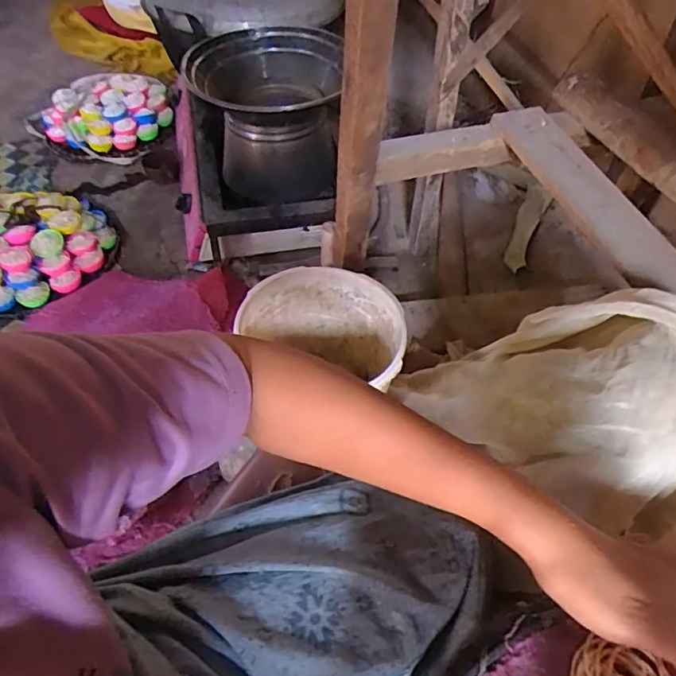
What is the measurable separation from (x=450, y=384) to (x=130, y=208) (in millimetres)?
879

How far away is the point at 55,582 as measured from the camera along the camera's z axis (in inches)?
9.30

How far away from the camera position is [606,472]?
50.2 cm

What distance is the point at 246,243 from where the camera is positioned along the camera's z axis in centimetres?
108.9

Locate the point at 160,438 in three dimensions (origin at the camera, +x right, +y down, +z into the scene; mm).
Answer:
(-100, 56, 286)

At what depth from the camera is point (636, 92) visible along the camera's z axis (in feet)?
3.58

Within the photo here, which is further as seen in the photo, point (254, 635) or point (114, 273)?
point (114, 273)

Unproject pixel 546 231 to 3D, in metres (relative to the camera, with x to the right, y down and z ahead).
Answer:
(0.511, -0.260, 1.251)

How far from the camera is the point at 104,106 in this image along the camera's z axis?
1276 mm

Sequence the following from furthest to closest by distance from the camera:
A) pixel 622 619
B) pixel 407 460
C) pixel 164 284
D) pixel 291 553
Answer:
pixel 164 284
pixel 291 553
pixel 407 460
pixel 622 619

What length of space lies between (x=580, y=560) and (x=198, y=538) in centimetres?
37.0

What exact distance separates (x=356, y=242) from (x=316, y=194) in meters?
0.16

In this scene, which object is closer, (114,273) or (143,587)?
(143,587)

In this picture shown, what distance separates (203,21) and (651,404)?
1.06 m

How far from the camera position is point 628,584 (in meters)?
0.27

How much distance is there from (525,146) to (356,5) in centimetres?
36.4

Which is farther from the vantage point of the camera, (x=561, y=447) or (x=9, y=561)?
(x=561, y=447)

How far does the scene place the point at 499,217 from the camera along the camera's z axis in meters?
1.28

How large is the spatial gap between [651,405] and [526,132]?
1.638ft

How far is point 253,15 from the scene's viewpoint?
1.06m

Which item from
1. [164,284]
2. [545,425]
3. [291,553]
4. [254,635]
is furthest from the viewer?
[164,284]

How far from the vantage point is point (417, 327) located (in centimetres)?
97.5

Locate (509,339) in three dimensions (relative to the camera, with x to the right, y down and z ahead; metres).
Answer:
(0.236, 0.003, 0.704)
